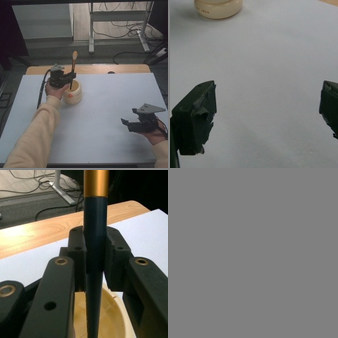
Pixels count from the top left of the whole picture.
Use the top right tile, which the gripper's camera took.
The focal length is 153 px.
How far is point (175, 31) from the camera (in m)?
0.295
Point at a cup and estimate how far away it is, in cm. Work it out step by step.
Pixel: (217, 8)
Edge pixels: (196, 9), (240, 9)
Span in pixels = 240 - 196 = 44 px
Physical span ≈ 8.7 cm
Distance = focal length × physical span / span in pixels = 153 × 8.7 / 44 = 30.3 cm
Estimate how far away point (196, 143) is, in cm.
7.2
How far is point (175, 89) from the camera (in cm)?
21.7
